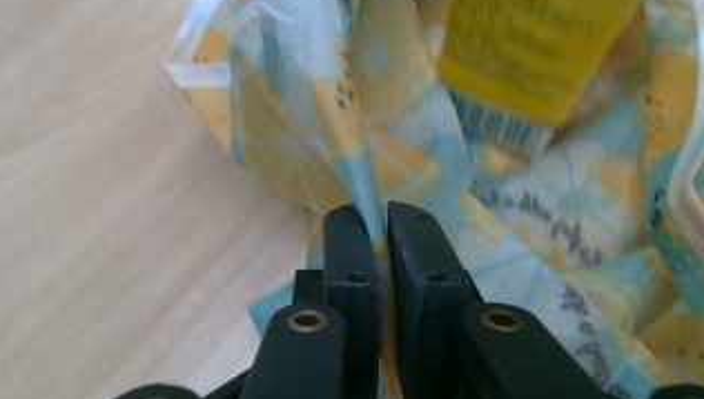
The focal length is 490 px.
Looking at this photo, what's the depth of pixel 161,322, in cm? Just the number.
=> 15.8
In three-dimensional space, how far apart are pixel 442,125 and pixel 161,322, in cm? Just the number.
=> 11.3
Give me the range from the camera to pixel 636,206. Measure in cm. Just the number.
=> 15.3
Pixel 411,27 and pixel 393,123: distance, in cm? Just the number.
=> 3.7
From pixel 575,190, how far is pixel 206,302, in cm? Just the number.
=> 12.7
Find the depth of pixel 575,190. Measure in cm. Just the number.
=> 15.9
